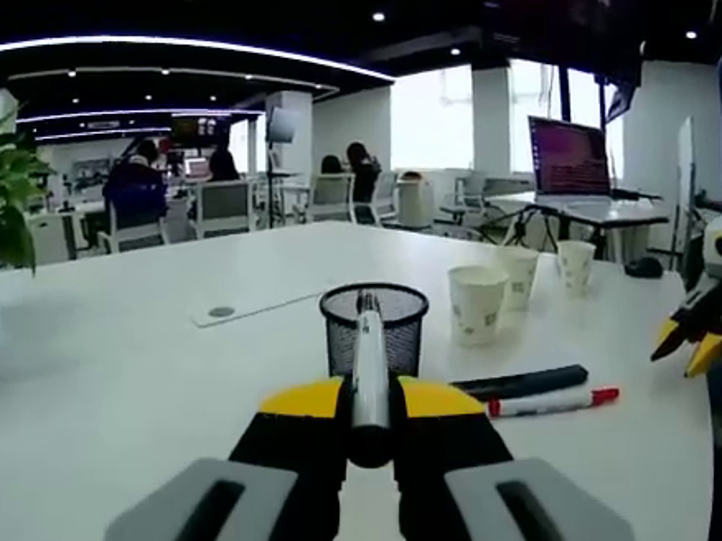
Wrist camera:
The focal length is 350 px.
Question: how far between the spot at pixel x=457, y=65 and the spot at pixel x=147, y=256
In millimeters, please. Return JSON.
Answer: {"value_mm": 5266}

Question: How distant is the spot at pixel x=495, y=88 from the spot at pixel x=459, y=305? In millimeters, please. Return JSON.
Answer: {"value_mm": 5005}

Question: Is the spot at pixel x=431, y=249 located more distant from the camera compared to the spot at pixel x=457, y=65? Return JSON.
Answer: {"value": false}

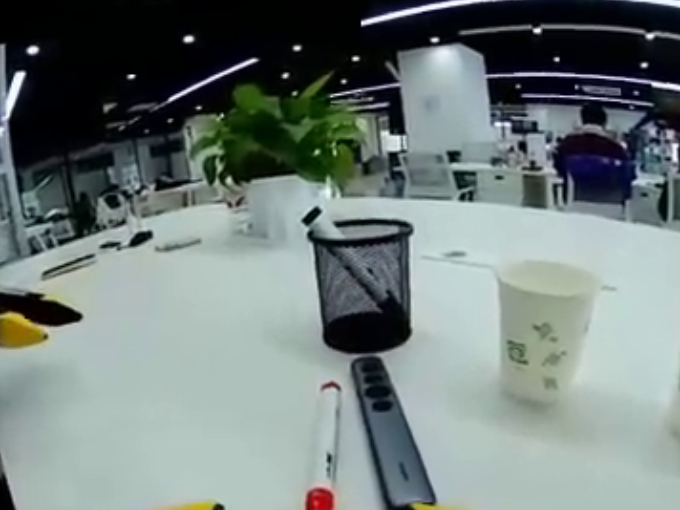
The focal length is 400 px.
Question: how far between the spot at pixel x=289, y=400 and the spot at pixel x=77, y=430
In millimeters, please. Return JSON.
Answer: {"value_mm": 168}

Question: How distant is the spot at pixel x=191, y=79 from the spot at pixel x=583, y=165? In millimeters, please. Return JSON.
Answer: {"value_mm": 5159}

Question: Is the spot at pixel x=583, y=165 located more distant from the camera compared to the spot at pixel x=289, y=400? Return JSON.
Answer: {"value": true}

